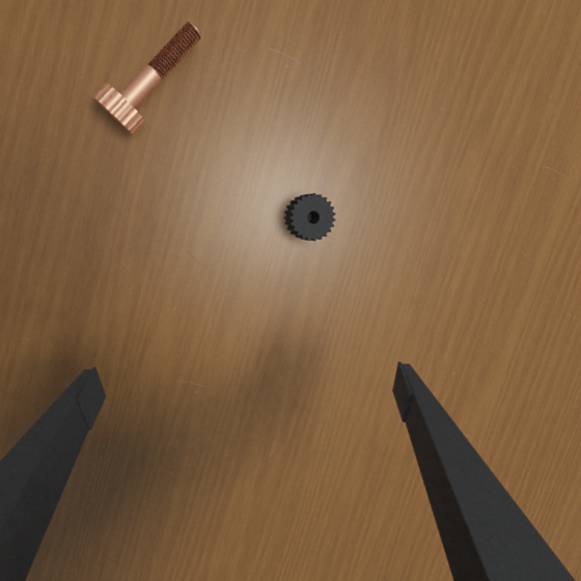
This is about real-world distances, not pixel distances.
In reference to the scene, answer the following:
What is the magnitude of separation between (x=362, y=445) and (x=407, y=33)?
216 mm

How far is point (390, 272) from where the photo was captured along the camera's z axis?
218mm

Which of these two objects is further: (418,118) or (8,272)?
(418,118)

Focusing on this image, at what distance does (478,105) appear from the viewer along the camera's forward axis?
21.3 cm

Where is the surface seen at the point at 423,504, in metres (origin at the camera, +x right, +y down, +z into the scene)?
(0.081, 0.131, 0.250)

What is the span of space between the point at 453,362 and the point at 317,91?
16.4 cm

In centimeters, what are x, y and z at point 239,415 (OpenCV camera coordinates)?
(-2.7, 6.5, 21.2)

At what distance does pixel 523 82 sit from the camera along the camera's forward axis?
0.710 ft

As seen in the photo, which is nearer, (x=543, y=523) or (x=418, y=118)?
(x=418, y=118)

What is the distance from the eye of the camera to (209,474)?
0.701ft

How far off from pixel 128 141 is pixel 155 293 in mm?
68

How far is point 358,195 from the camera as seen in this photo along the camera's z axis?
206 mm

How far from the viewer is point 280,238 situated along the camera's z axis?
7.91 inches

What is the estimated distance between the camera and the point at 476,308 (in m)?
0.234

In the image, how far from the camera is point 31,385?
7.33 inches

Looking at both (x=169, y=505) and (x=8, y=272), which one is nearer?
(x=8, y=272)

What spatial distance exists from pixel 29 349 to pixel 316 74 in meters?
0.182
